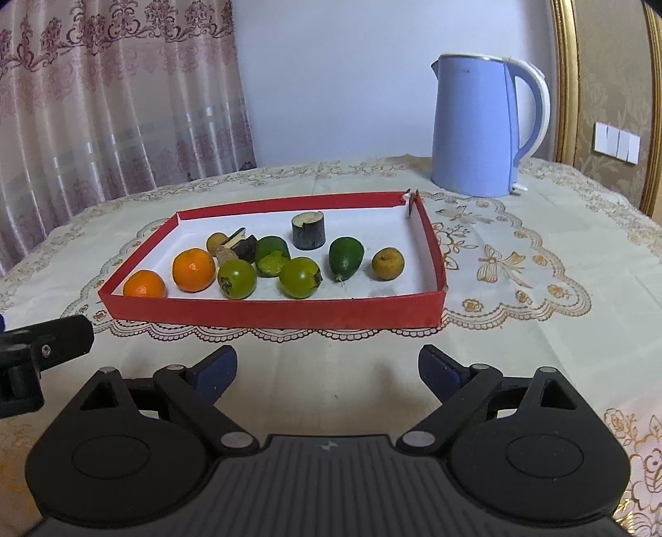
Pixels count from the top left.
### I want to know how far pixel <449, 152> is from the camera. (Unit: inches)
around 17.0 in

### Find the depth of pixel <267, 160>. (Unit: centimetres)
around 130.1 cm

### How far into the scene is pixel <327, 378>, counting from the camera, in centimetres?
around 19.4 cm

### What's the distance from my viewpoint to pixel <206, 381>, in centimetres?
around 9.6 cm

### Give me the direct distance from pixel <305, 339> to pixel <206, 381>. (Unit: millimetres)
around 132 mm

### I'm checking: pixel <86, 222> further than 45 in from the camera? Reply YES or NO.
NO

